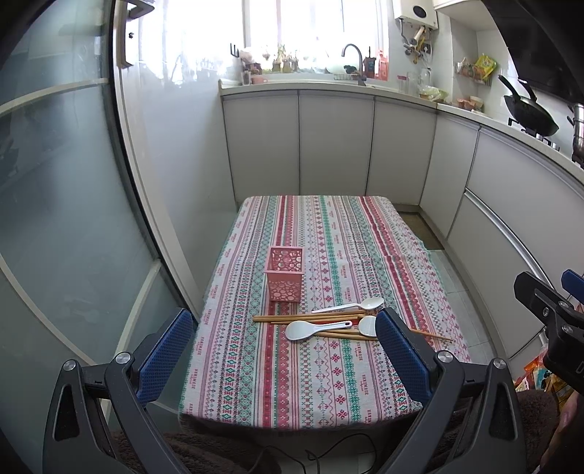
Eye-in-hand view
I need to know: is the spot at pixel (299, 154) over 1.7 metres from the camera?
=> nope
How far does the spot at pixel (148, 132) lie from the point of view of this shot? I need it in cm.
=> 46.8 centimetres
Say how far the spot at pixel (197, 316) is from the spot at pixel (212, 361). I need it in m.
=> 0.230 metres
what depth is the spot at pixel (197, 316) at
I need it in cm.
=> 57.6 centimetres
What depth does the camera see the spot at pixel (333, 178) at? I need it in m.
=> 1.246 metres
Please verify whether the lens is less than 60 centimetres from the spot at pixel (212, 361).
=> yep
